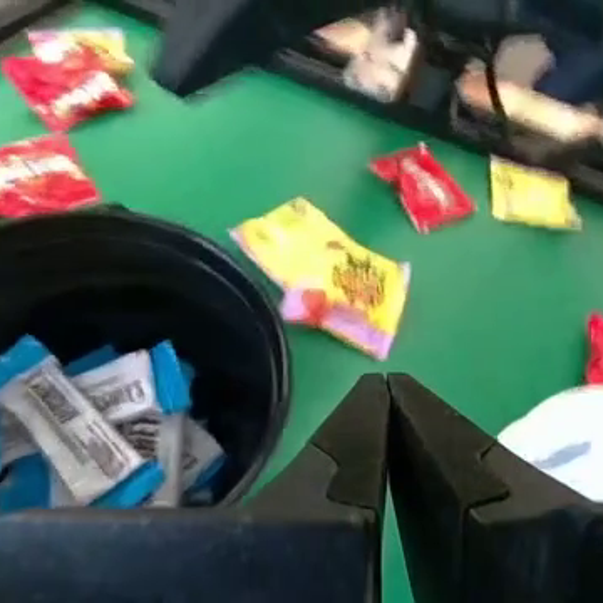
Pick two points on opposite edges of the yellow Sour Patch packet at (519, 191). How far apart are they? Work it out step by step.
Real size ≈ 7.7 cm
Opposite edges: (491, 187), (569, 200)
Size in the image = √((569 - 491)² + (200 - 187)²) = 79 px
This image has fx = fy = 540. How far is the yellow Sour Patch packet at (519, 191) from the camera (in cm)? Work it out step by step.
Depth = focal length · real size / size in the image = 540 · 7.7 / 79 = 52.6 cm
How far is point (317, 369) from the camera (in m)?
0.346
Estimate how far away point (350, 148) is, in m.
0.499
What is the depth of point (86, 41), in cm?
47.8
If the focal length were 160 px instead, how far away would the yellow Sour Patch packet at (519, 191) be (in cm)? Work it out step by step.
Depth = focal length · real size / size in the image = 160 · 7.7 / 79 = 15.6 cm
